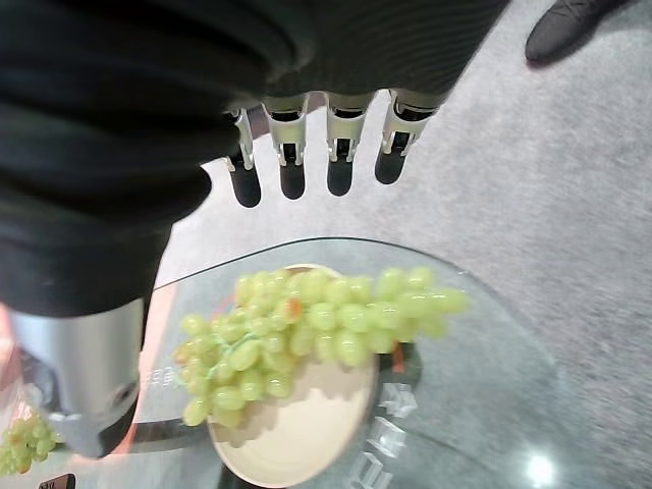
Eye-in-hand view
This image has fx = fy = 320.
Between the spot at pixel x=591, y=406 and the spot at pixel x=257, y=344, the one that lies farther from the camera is the spot at pixel x=591, y=406.
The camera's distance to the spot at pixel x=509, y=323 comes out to 21.9 centimeters.
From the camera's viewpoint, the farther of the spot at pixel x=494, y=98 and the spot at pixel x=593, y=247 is the spot at pixel x=494, y=98.
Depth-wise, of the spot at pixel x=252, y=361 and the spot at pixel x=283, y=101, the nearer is the spot at pixel x=283, y=101.
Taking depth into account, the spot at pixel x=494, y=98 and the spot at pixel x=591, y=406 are 65.3 centimeters apart.
